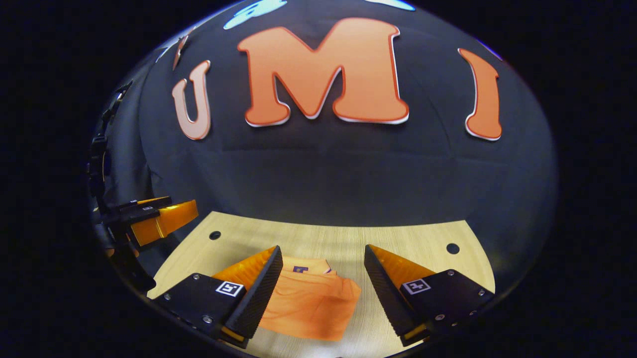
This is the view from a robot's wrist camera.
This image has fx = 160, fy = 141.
The spot at pixel x=202, y=267 is how far from the camera in inches? Reply in plain English.

It's about 13.1 in away.

What's the distance to the pale wood-grain bench seen at x=338, y=238 from the camera position in inches? Reply in plain English.

About 18.7 in from the camera.

Tell me how far into the scene the spot at pixel x=323, y=231 sits, measured from the camera. Answer in inches. Reply in plain English.

The depth is 20.2 in.

From this vantage point, how far off is the spot at pixel x=319, y=96 in inches? Reply in plain English.

About 10.8 in from the camera.

Which is closer to the camera if you compare the spot at pixel x=373, y=227 and the spot at pixel x=243, y=159? Reply in plain English.

The spot at pixel x=243, y=159 is in front.

